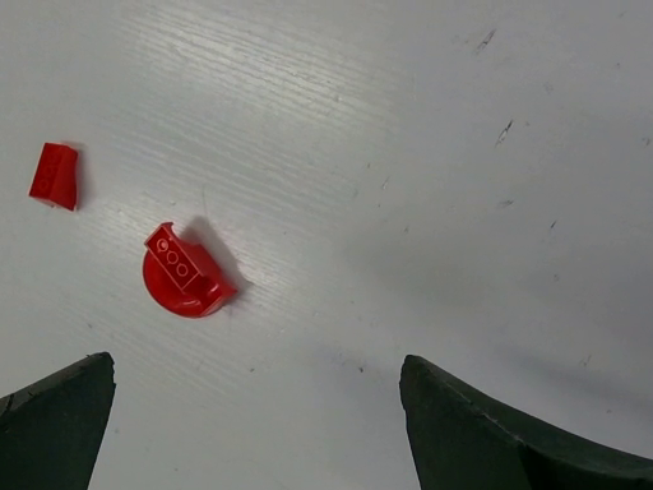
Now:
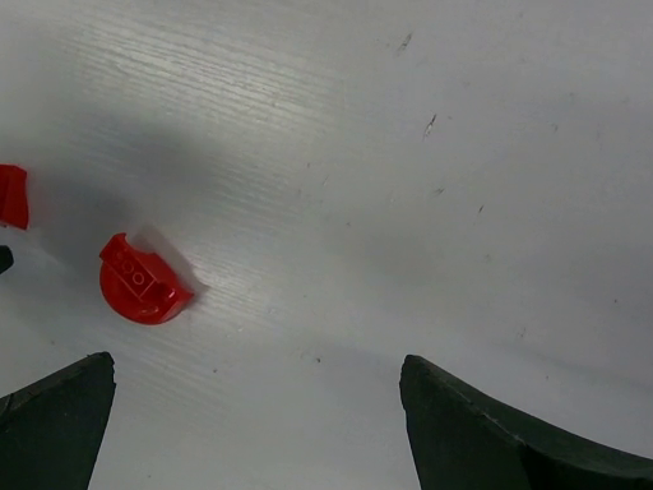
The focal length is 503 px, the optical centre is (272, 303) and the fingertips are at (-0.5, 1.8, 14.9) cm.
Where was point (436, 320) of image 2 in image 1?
[492, 340]
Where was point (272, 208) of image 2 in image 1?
[326, 208]
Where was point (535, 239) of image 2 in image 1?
[610, 261]
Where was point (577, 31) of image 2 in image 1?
out of view
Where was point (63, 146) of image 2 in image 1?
[116, 128]
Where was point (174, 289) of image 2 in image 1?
[217, 284]
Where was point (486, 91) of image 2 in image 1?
[571, 97]
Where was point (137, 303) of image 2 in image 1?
[179, 294]
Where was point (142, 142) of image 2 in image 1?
[196, 129]
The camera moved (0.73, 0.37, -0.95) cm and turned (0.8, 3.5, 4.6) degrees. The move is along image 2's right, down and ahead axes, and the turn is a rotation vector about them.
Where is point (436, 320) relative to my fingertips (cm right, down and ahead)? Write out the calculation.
Match in image 1: (492, 340)
Lens distortion: small
Corrected for the turn = (492, 340) rotated by (-0.8, -3.5, -4.6) degrees = (459, 330)
Shift in x = 459 - 436 = 23 px
Pixels from centre = 459 - 272 = 187 px
Depth = (focal length * move right - pixels from centre * move ahead) / shift = (503 * 0.73 - 187 * (-0.95)) / 23 = (367.19 - (-177.65)) / 23 = 544.84 / 23 = 23.7 cm
Right of the camera = (x - centre x) * depth / focal length = (436 - 272) * 23.7 / 503 = 7.7 cm
Down from the camera = (y - centre y) * depth / focal length = (320 - 303) * 23.7 / 503 = 0.8 cm
From the fingertips = (right, down, depth) - fingertips = (7.7, 0.8, 23.7) - (-0.5, 1.8, 14.9) = (8.2, -1.0, 8.8) cm
Between the fingers? no
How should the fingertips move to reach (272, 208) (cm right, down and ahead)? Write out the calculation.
Match in image 1: (326, 208)
Lens distortion: small
Corrected for the turn = (326, 208) rotated by (-0.8, -3.5, -4.6) degrees = (288, 213)
Shift in x = 288 - 272 = 16 px
Pixels from centre = 288 - 272 = 16 px
Depth = (focal length * move right - pixels from centre * move ahead) / shift = (503 * 0.73 - 16 * (-0.95)) / 16 = (367.19 - (-15.2)) / 16 = 382.39 / 16 = 23.9 cm
Right of the camera = (x - centre x) * depth / focal length = (272 - 272) * 23.9 / 503 = 0.0 cm
Down from the camera = (y - centre y) * depth / focal length = (208 - 303) * 23.9 / 503 = -4.5 cm
From the fingertips = (right, down, depth) - fingertips = (0.0, -4.5, 23.9) - (-0.5, 1.8, 14.9) = (0.5, -6.3, 9.0) cm
Between the fingers? no
